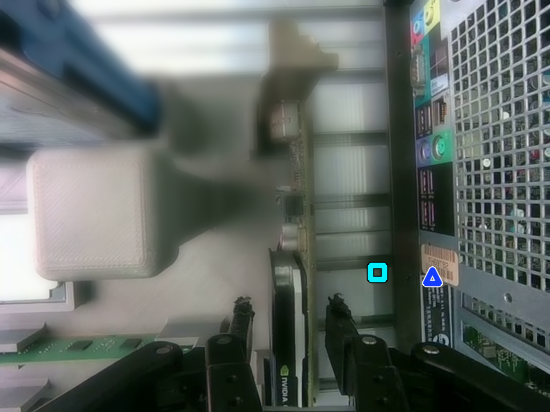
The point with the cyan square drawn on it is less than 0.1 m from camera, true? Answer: No.
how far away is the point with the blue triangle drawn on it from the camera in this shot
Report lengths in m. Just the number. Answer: 0.188
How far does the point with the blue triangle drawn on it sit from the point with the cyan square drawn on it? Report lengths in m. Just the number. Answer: 0.039
